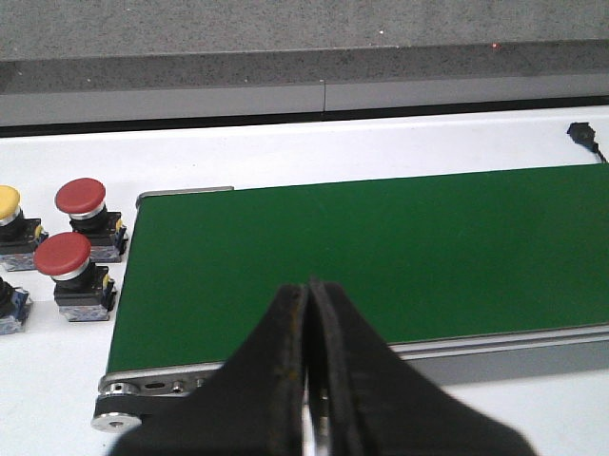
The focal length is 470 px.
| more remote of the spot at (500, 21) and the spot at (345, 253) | spot at (500, 21) |
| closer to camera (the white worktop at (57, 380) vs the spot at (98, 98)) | white worktop at (57, 380) |
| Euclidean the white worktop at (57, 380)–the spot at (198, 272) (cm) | 13 |
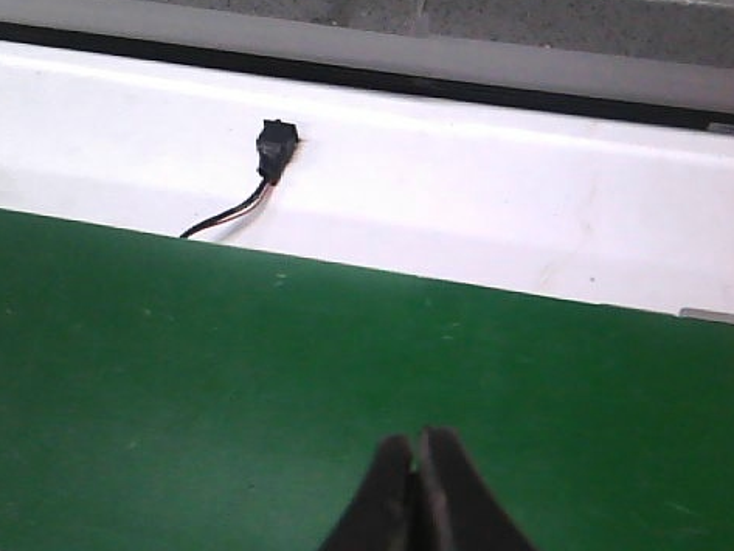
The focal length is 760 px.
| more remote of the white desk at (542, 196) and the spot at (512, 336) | white desk at (542, 196) |
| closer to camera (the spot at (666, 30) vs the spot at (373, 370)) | spot at (373, 370) |
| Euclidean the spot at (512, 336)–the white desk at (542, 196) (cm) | 15 |
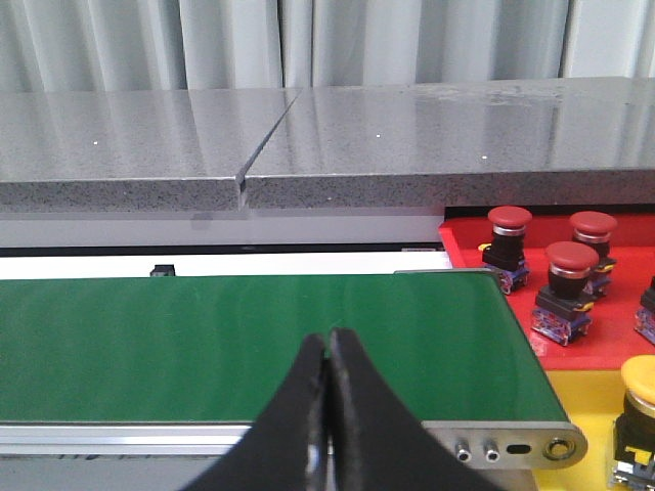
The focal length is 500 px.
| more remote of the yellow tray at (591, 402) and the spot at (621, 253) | spot at (621, 253) |
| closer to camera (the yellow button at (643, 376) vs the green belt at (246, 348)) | yellow button |
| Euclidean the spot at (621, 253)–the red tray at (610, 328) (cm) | 15 |
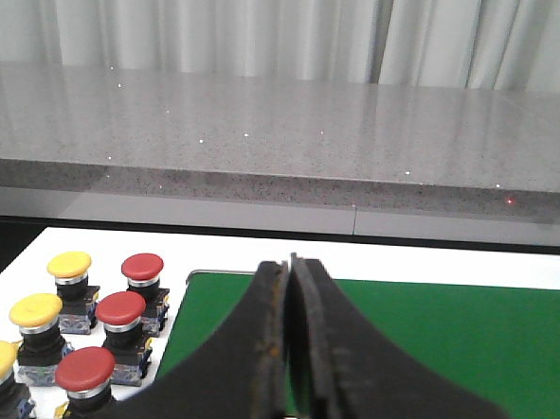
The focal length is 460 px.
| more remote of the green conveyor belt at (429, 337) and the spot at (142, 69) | spot at (142, 69) |
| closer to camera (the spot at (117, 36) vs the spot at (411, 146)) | spot at (411, 146) |
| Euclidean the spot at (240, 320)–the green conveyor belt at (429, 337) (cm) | 32 |
